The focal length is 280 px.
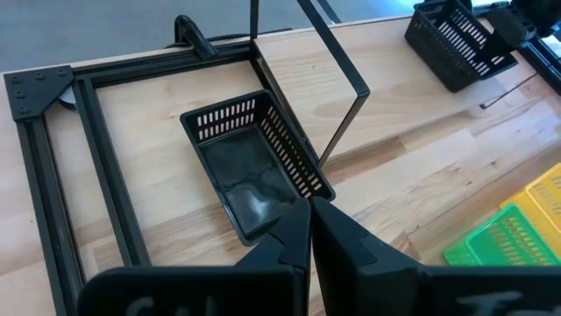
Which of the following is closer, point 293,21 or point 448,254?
point 448,254

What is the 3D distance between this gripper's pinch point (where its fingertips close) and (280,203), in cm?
23.8

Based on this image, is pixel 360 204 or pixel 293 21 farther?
pixel 293 21

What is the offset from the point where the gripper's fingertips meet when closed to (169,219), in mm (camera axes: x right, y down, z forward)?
(-133, 44, 198)

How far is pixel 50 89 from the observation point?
309 mm

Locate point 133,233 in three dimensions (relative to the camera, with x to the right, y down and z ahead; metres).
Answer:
(-0.146, 0.070, 0.275)

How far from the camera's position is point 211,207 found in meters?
0.32

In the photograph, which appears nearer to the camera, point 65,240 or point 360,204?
point 65,240

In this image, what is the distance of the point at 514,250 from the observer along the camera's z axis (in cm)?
38.0

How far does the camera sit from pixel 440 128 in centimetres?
47.7

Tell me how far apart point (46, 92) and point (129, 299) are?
0.37m

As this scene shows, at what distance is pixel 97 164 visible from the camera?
29.3 centimetres

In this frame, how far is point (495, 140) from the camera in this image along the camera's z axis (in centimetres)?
50.2

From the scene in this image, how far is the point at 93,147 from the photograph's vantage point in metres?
0.30

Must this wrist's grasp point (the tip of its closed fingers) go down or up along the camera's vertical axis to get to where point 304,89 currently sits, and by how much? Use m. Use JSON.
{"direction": "up", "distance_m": 0.114}

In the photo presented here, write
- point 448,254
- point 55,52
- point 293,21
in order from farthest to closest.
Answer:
point 293,21
point 55,52
point 448,254

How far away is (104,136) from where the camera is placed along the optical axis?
310 mm

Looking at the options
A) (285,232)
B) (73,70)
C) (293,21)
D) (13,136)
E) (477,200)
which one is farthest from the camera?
(293,21)

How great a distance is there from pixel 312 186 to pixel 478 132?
0.36 meters

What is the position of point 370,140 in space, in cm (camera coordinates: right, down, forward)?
(11.3, -2.6, 36.6)

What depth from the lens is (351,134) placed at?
0.36 meters

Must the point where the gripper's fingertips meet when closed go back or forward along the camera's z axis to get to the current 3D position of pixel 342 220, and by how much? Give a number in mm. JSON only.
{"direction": "back", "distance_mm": 27}

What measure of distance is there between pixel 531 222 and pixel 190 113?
1.536 feet

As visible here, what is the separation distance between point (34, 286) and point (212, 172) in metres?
0.19

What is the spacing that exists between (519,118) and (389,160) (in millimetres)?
339

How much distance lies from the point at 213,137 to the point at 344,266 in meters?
0.31

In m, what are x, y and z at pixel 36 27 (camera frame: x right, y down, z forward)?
(-1.192, -0.645, 1.358)
